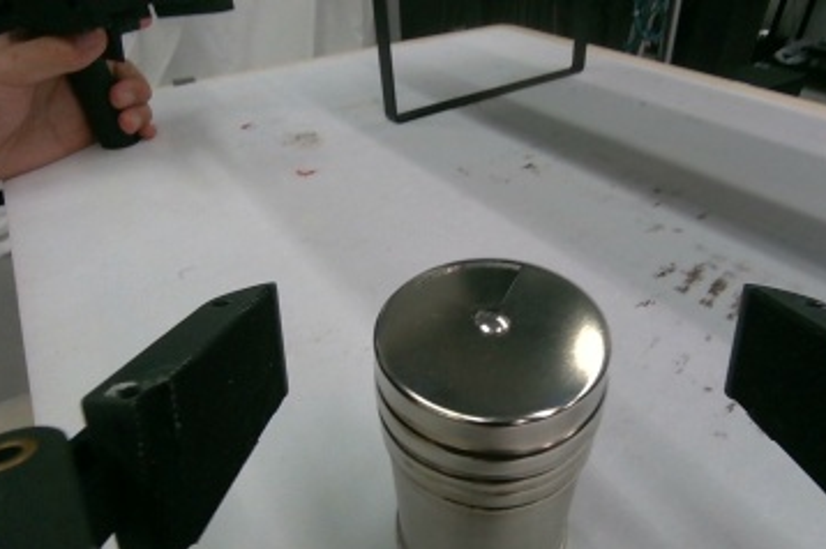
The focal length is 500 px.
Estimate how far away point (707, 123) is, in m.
0.365
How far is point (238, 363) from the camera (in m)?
0.078
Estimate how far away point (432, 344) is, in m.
0.084
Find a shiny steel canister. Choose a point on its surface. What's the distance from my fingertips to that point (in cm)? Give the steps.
Where the fingertips would meet: pixel (498, 304), depth ≈ 11.2 cm
Shiny steel canister: pixel (490, 331), depth ≈ 8.7 cm
Ahead = object depth - fingertip depth = 8.7 - 11.2 = -2.5 cm
Right of the fingertips ≈ -0.3 cm
Down from the fingertips ≈ 0.3 cm
Total distance = sqrt(ahead^2 + right^2 + down^2) = sqrt((-2.5)^2 + (-0.3)^2 + 0.3^2) = 2.5 cm
